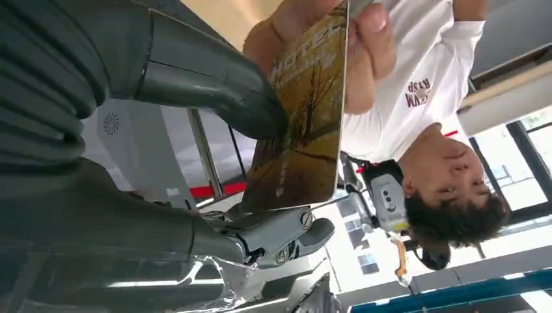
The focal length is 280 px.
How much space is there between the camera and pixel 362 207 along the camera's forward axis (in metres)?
1.997

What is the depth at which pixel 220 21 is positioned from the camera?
0.492 m

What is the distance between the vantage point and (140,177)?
3.603 ft

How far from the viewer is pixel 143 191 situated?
3.586ft

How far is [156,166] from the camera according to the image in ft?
3.772

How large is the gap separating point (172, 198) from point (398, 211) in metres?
1.279

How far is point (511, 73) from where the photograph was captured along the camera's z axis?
6.859ft

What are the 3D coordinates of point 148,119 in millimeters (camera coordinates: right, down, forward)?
(-564, -171, 1232)

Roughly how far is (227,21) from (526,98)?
9.286 feet

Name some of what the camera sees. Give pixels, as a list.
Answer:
- card (303, 124)

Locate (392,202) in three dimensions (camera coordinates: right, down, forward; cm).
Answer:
(70.5, 26.6, 170.5)

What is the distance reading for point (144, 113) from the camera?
1230mm

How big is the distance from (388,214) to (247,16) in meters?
1.554

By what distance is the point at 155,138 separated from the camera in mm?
1220
